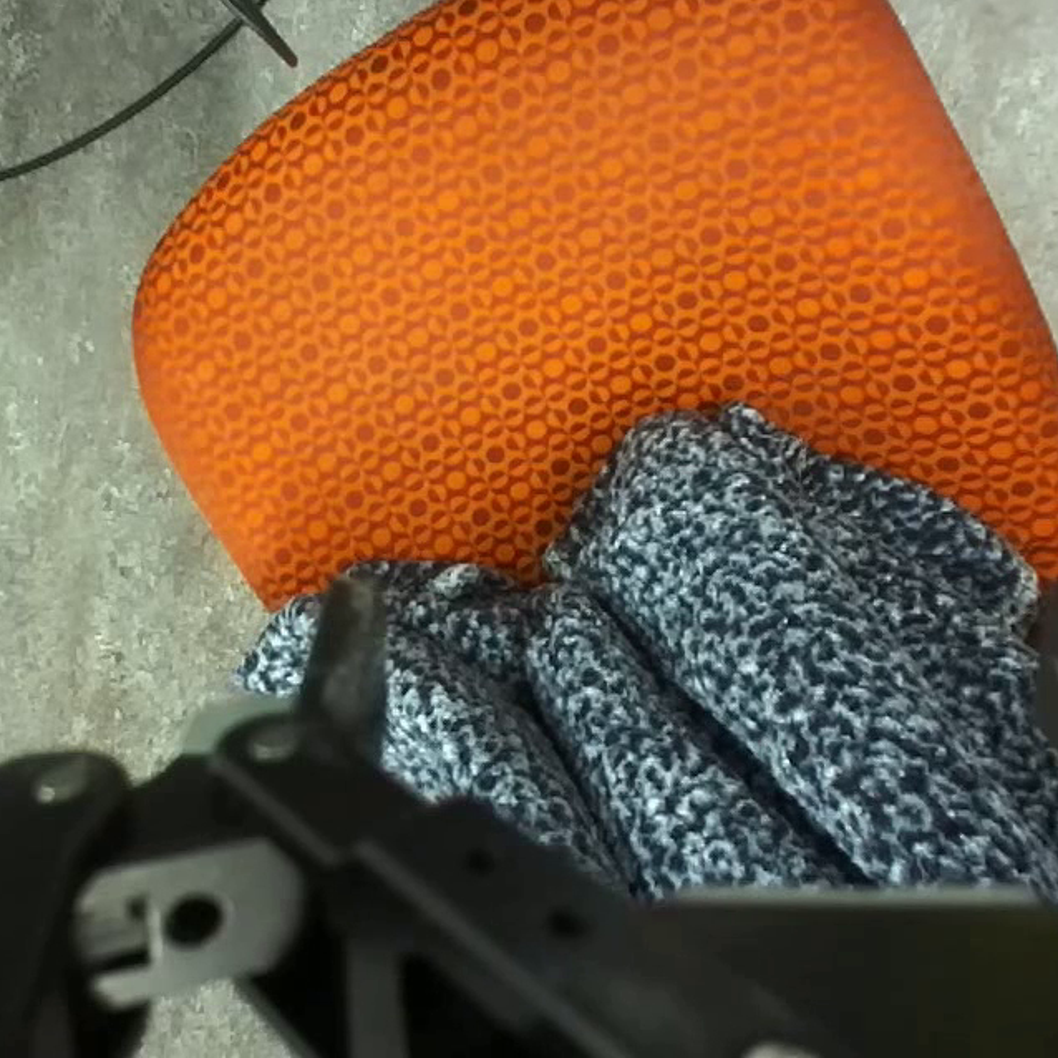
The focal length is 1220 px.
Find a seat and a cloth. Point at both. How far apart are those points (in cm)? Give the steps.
Seat: at (609, 209), depth ≈ 70.5 cm
Cloth: at (727, 712), depth ≈ 53.9 cm
Gap in the image plane ≈ 26.0 cm
Depth gap = 70.5 − 53.9 = 16.6 cm
Total distance = √(gap in the image plane² + depth gap²) = √(26.0² + 16.6²) = 30.8 cm
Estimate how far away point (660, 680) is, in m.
0.605
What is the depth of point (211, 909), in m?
0.115
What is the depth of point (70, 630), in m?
1.490
